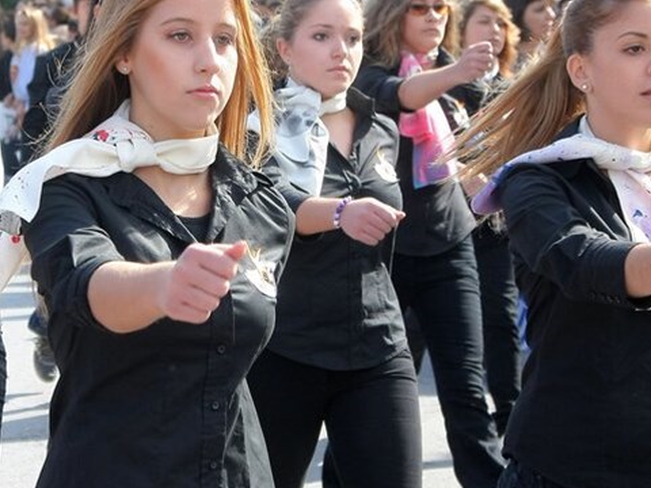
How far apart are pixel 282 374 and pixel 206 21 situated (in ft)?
5.61

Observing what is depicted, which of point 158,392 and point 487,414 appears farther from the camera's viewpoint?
point 487,414

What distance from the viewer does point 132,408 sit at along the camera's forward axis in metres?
2.84

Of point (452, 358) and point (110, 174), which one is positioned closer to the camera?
point (110, 174)

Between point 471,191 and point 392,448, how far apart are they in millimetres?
674

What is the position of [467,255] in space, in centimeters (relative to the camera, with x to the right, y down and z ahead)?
(46, 4, 568)

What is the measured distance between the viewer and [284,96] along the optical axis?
478 cm

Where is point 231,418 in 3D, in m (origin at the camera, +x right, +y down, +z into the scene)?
(-0.16, 0.30, 2.92)

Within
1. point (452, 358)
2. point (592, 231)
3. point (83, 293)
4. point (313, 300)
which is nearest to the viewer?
point (83, 293)

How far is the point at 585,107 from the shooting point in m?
3.85

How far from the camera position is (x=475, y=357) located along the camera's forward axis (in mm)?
5587

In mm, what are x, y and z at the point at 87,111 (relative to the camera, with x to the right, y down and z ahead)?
(-423, -235, 3057)

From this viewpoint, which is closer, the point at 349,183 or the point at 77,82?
the point at 77,82

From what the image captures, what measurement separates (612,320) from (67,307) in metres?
1.26

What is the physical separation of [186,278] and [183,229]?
1.81 ft

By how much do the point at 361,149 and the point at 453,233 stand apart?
92 cm

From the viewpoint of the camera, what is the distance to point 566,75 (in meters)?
3.90

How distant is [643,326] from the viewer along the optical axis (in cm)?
348

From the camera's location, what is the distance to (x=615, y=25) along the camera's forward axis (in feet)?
12.1

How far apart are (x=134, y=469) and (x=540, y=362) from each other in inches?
43.4

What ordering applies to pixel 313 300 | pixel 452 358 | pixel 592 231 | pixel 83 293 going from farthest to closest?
pixel 452 358
pixel 313 300
pixel 592 231
pixel 83 293

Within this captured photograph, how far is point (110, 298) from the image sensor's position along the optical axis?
2.63 metres

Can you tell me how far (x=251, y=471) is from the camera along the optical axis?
2954 millimetres
